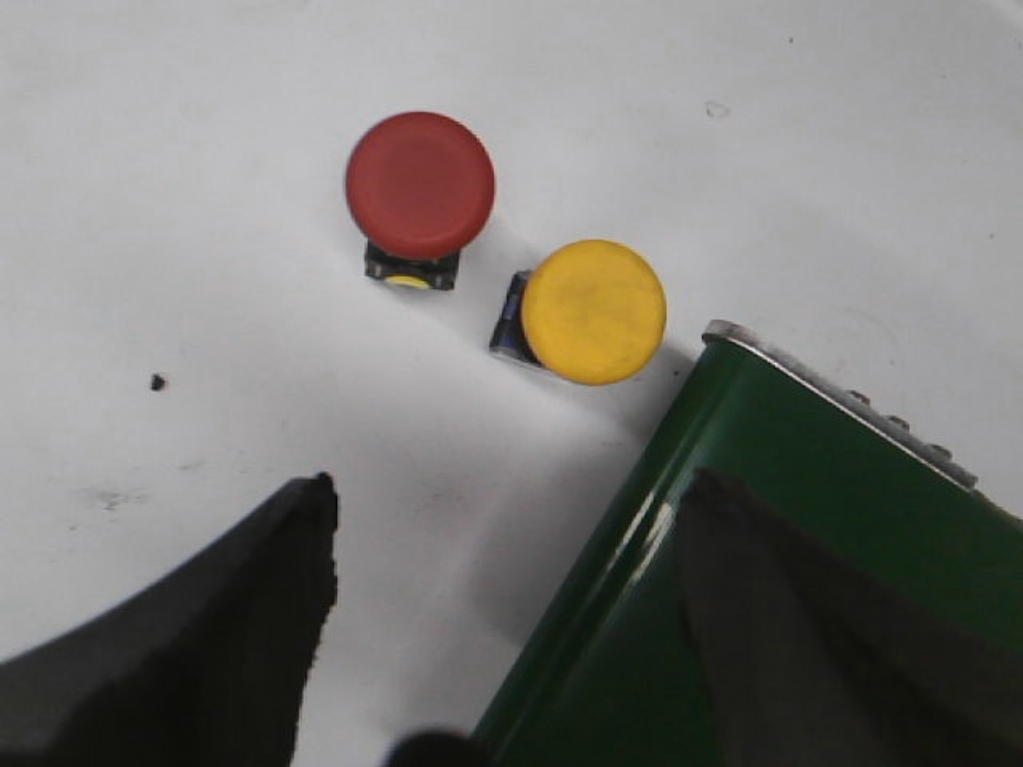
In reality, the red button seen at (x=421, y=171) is 0.038 metres wide.
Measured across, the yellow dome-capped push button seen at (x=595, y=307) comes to 0.038 metres.
